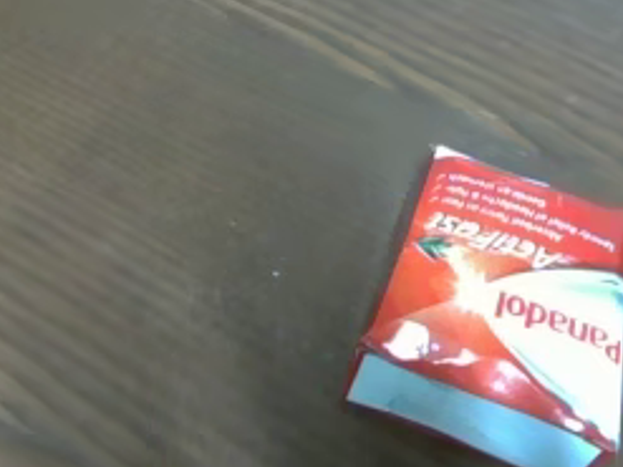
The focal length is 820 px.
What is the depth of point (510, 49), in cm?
36.1
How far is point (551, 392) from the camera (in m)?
0.215
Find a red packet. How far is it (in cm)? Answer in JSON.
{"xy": [495, 339], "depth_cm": 22.1}
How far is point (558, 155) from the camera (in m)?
0.320
